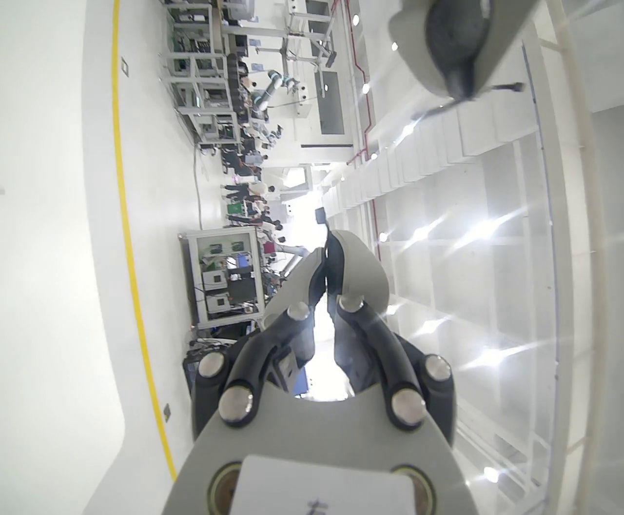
Judge whether the point at (x=430, y=290) lies more than 300 centimeters away from the camera. Reply YES or NO. -> YES
Need to know the nearer one: the point at (x=498, y=347) or the point at (x=144, y=141). -> the point at (x=144, y=141)
Can you tell if the point at (x=330, y=389) is closer to the camera than the point at (x=472, y=281)? Reply YES or NO. -> NO
Can you tell me which is farther away, the point at (x=460, y=280) or the point at (x=565, y=355)? -> the point at (x=460, y=280)
